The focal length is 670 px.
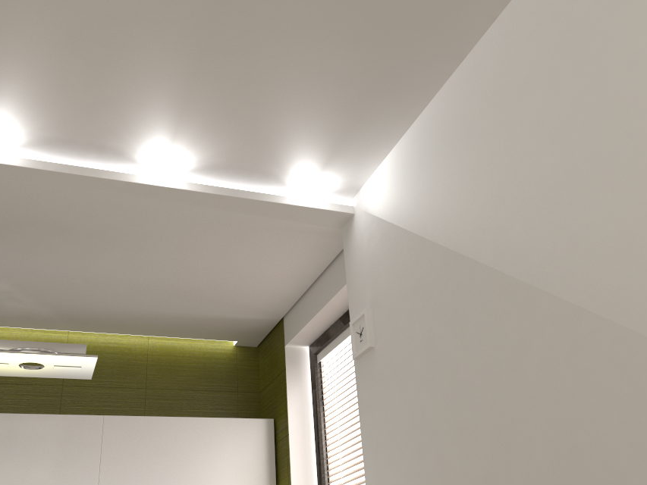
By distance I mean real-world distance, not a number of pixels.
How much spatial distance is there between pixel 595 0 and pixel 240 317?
3.04 metres

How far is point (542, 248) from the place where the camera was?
196cm

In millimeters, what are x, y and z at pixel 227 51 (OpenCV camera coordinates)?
(-337, -672, 2376)

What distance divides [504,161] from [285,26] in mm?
865

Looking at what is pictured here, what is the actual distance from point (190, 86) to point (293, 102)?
401mm

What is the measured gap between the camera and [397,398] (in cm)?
267

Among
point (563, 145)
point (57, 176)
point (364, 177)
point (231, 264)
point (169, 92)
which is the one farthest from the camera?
point (231, 264)

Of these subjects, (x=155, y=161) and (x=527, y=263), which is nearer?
(x=527, y=263)

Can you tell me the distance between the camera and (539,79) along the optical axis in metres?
2.07

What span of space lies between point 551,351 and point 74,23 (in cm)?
181

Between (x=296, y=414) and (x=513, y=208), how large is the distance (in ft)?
8.24

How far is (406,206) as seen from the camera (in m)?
2.79

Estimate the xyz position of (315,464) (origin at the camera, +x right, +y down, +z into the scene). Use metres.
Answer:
(-0.05, 1.35, 4.09)

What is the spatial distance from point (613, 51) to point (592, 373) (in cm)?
85

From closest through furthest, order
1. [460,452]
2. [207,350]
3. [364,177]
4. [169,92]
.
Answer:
[460,452] < [169,92] < [364,177] < [207,350]

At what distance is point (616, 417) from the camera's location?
1.64 meters

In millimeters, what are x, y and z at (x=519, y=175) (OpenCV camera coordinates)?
(614, -210, 2103)

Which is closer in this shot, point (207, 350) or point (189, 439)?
point (189, 439)

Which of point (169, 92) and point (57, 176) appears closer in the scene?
point (169, 92)

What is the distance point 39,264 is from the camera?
352 cm

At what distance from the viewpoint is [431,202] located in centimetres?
260

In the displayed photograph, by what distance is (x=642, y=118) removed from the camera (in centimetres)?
167

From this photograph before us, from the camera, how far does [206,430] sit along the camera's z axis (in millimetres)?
4170
